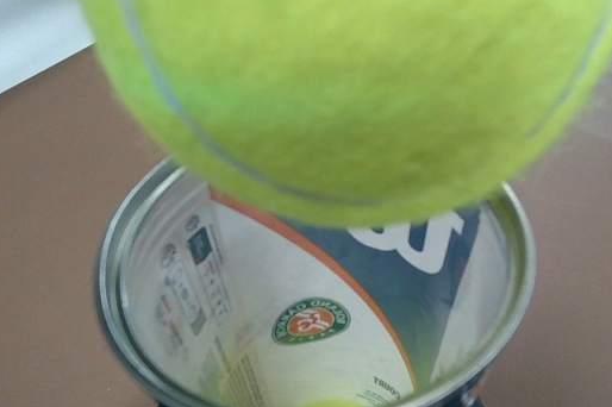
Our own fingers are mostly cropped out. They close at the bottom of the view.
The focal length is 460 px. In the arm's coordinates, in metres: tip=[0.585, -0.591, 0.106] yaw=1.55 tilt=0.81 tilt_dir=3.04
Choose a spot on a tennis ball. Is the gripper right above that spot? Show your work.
Tennis ball: at (344, 79)
Going straight down, the gripper lands at: (328, 398)
Error right in the picture ≈ -0.002 m
Error up in the picture ≈ 0.004 m
Picture right, in the arm's axes = (cos(yaw), sin(yaw)) = (cos(1.55), sin(1.55)) = (0.021, 1.000)
Picture up, in the arm's axes = (-sin(yaw), cos(yaw)) = (-1.000, 0.021)
Move = error right × picture right + error up × picture up = -0.002 × (0.021, 1.000) + 0.004 × (-1.000, 0.021) = (-0.004, -0.002) m
Target = tip + move = (0.585, -0.591) + (-0.004, -0.002) = (0.581, -0.593) m
Length of the move = √((-0.004)² + (-0.002)²) = 0.004 m
Lined up (within 0.02 m)? 0.004 < 0.02, so yes
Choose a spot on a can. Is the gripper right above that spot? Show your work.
Can: at (318, 356)
Going straight down, the gripper lands at: (328, 398)
Error right in the picture ≈ -0.005 m
Error up in the picture ≈ 0.028 m
Picture right, in the arm's axes = (cos(yaw), sin(yaw)) = (cos(1.55), sin(1.55)) = (0.021, 1.000)
Picture up, in the arm's axes = (-sin(yaw), cos(yaw)) = (-1.000, 0.021)
Move = error right × picture right + error up × picture up = -0.005 × (0.021, 1.000) + 0.028 × (-1.000, 0.021) = (-0.028, -0.004) m
Target = tip + move = (0.585, -0.591) + (-0.028, -0.004) = (0.557, -0.595) m
Length of the move = √((-0.028)² + (-0.004)²) = 0.028 m
Lined up (within 0.02 m)? 0.028 ≥ 0.02, so no
